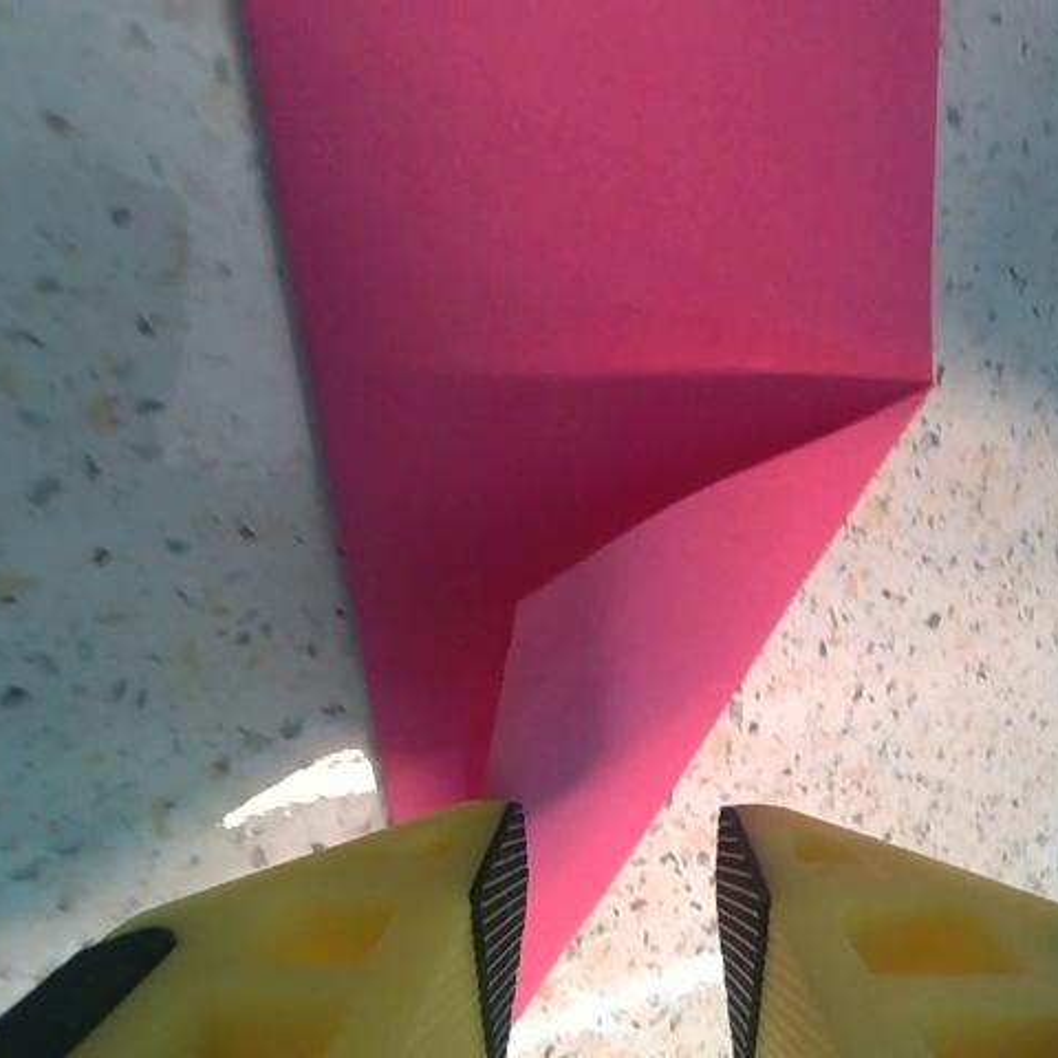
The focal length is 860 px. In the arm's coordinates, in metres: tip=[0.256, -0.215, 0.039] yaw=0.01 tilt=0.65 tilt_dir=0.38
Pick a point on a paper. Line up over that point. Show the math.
Paper: at (607, 243)
Where the gripper would land: (506, 742)
Gap right in the image ≈ 0.018 m
Gap up in the image ≈ 0.064 m
Image right, in the arm's axes = (cos(yaw), sin(yaw)) = (cos(0.01), sin(0.01)) = (1.000, 0.010)
Image up, in the arm's axes = (-sin(yaw), cos(yaw)) = (-0.010, 1.000)
Move = gap right · image right + gap up · image up = 0.018 · (1.000, 0.010) + 0.064 · (-0.010, 1.000) = (0.017, 0.064) m
Target = tip + move = (0.256, -0.215) + (0.017, 0.064) = (0.273, -0.151) m
Length of the move = √(0.017² + 0.064²) = 0.066 m
Lined up before moving (within 0.02 m)? 0.066 ≥ 0.02, so no
